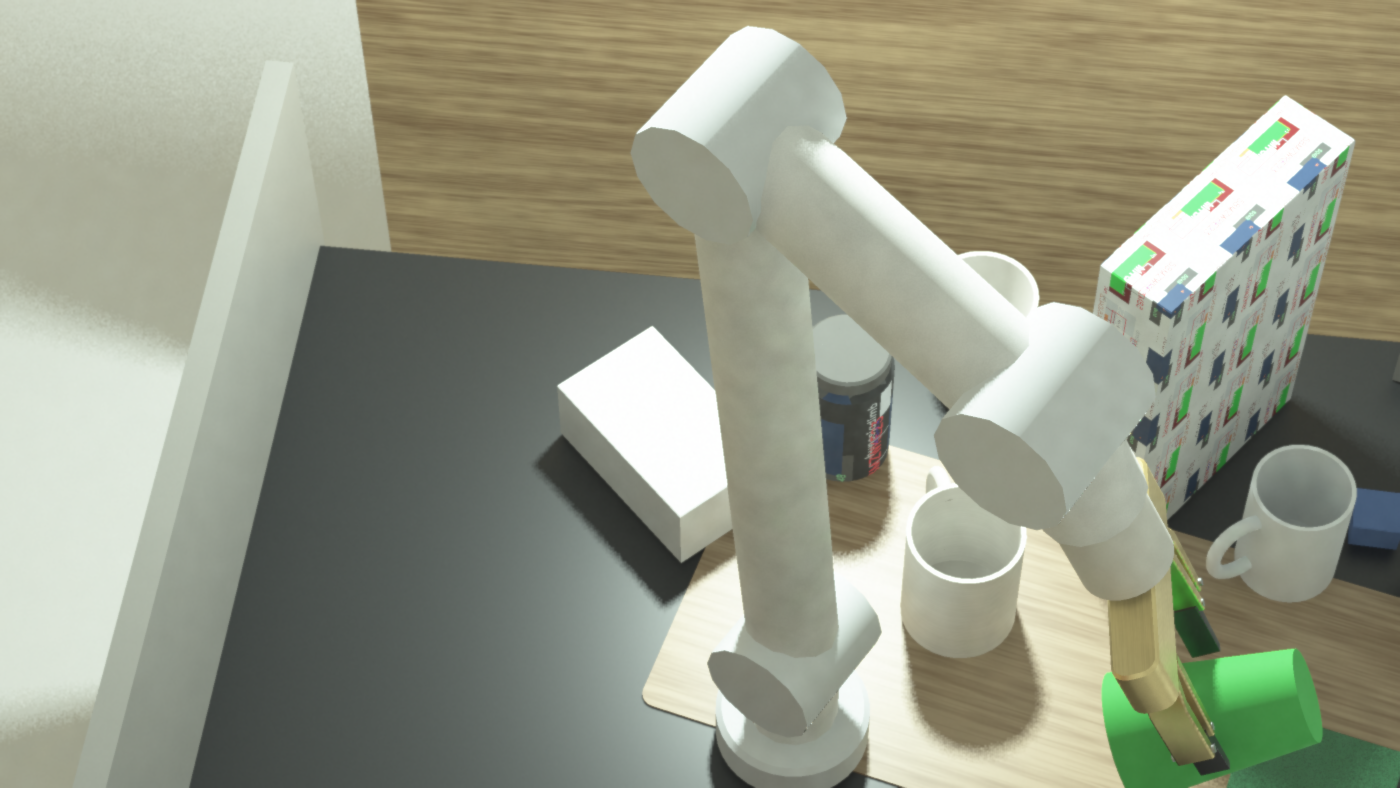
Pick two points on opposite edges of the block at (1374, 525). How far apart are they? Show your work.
Actual size ≈ 4.0 cm
Opposite edges: (1372, 546), (1379, 491)
Apparent size = √((1379 - 1372)² + (546 - 491)²) = 55 px
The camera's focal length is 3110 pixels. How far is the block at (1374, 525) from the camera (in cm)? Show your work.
Distance = focal length × actual size / apparent size = 3110 × 4.0 / 55 = 226.2 cm
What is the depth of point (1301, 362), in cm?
228.6
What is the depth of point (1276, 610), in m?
2.161
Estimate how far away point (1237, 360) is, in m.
2.111
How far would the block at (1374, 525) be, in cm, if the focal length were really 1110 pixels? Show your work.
Distance = focal length × actual size / apparent size = 1110 × 4.0 / 55 = 80.7 cm
